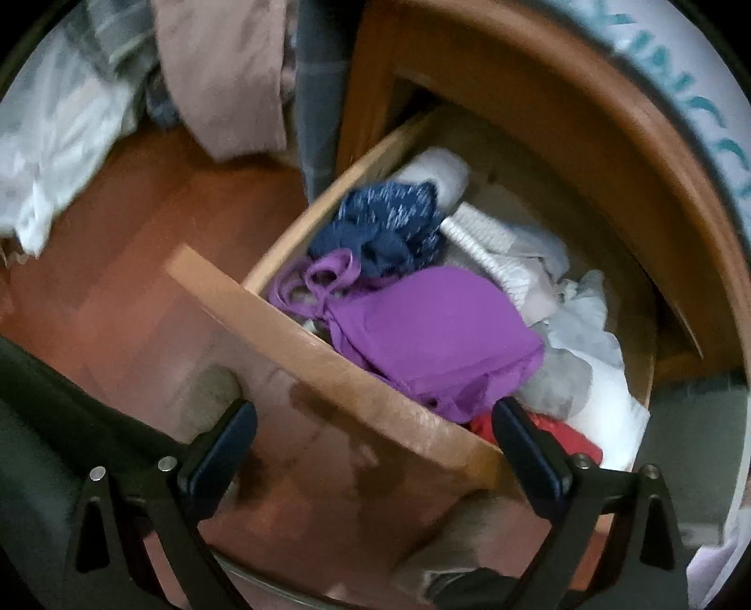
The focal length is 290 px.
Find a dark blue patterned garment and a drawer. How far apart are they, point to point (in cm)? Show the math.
Dark blue patterned garment: at (389, 223), depth ~ 18.9 cm
Drawer: at (507, 172), depth ~ 28.1 cm
Offset in the image plane ~ 18.0 cm
Depth offset = 28.1 - 18.9 = 9.2 cm
Total distance = sqrt(offset in the image plane**2 + depth offset**2) = sqrt(18.0**2 + 9.2**2) = 20.2 cm
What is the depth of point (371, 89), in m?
0.166
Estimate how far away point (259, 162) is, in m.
0.570
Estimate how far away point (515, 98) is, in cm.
11.8
